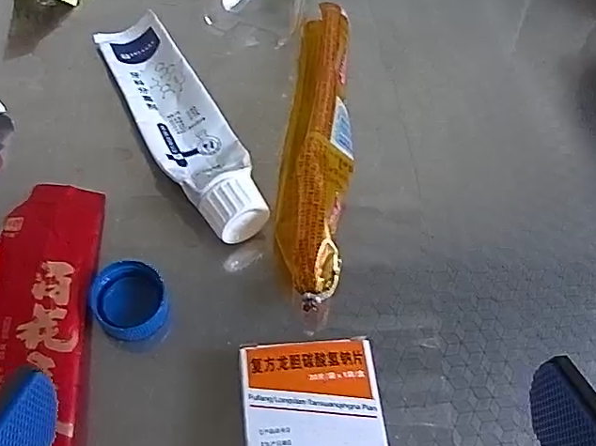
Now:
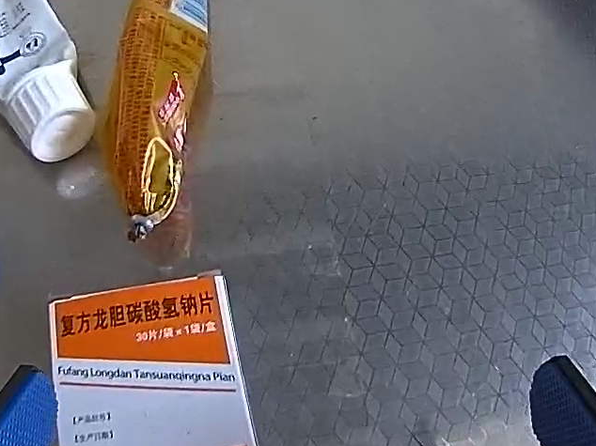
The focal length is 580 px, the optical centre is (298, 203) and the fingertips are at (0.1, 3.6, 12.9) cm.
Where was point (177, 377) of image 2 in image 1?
[337, 405]
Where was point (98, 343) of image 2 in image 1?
[280, 379]
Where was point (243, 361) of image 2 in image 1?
[380, 398]
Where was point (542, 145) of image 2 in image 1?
[581, 263]
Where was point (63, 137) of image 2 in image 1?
[244, 226]
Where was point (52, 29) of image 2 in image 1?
[226, 136]
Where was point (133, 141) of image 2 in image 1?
[311, 240]
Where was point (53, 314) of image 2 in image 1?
[244, 357]
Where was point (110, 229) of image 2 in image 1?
[275, 300]
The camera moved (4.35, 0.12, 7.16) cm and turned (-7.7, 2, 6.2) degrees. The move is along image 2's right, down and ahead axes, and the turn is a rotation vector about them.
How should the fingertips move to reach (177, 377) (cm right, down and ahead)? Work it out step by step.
In image 1: (337, 405)
Lens distortion: small
Corrected for the turn = (337, 405) rotated by (7.7, -2, -6.2) degrees = (332, 317)
Shift in x = 332 - 177 = 155 px
Pixels from centre = 332 - 298 = 34 px
Depth = (focal length × move right - pixels from centre × move ahead) / shift = (580 × 4.35 - 34 × 7.16) / 155 = (2523 - 243.44) / 155 = 2279.56 / 155 = 14.7 cm
Right of the camera ≈ -3.2 cm
Down from the camera ≈ 4.6 cm
From the fingertips = (right, down, depth) - fingertips = (-3.2, 4.6, 14.7) - (0.1, 3.6, 12.9) = (-3.3, 1.0, 1.8) cm
Is that point where the fingertips would close? maybe
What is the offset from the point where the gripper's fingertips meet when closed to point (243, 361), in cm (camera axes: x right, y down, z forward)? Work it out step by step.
In image 1: (380, 398)
Lens distortion: small
Corrected for the turn = (380, 398) rotated by (7.7, -2, -6.2) degrees = (373, 306)
Shift in x = 373 - 243 = 130 px
Pixels from centre = 373 - 298 = 75 px
Depth = (focal length × move right - pixels from centre × move ahead) / shift = (580 × 4.35 - 75 × 7.16) / 130 = (2523 - 537) / 130 = 1986 / 130 = 15.3 cm
Right of the camera ≈ -1.5 cm
Down from the camera ≈ 4.3 cm
From the fingertips = (right, down, depth) - fingertips = (-1.5, 4.3, 15.3) - (0.1, 3.6, 12.9) = (-1.6, 0.7, 2.4) cm
Is that point where the fingertips would close? no
